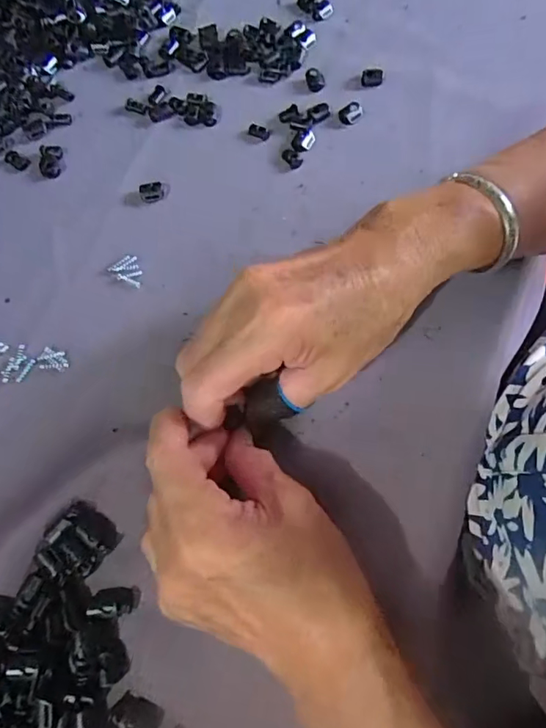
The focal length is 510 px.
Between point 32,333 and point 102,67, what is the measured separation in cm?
21.0

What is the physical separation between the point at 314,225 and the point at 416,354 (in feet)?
0.34

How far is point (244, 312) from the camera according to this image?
0.716ft

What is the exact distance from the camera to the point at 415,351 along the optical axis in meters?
0.30

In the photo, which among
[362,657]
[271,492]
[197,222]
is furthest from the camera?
[197,222]

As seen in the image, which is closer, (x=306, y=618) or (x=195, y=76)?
(x=306, y=618)

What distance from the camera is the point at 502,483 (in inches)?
12.38

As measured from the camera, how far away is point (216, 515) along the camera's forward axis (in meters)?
0.19

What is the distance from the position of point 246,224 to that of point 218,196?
0.03 meters

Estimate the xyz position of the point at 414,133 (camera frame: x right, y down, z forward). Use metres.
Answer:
(0.096, -0.156, 0.344)

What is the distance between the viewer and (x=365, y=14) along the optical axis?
1.278 feet

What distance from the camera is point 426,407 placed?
0.970 feet

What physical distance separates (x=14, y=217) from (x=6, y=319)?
0.07m

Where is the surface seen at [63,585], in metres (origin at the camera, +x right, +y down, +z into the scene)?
(-0.101, 0.107, 0.245)

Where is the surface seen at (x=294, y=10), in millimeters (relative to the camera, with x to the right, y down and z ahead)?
(16, -268, 384)

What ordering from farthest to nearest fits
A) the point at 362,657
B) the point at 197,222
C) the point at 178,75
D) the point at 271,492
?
the point at 178,75 > the point at 197,222 > the point at 271,492 > the point at 362,657

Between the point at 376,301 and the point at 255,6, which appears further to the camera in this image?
the point at 255,6

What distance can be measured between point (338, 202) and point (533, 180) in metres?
0.11

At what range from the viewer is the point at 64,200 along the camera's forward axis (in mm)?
329

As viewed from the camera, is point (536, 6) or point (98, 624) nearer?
point (98, 624)

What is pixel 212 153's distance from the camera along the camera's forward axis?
343 millimetres

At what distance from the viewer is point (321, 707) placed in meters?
0.19

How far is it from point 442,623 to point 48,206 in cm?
33.5
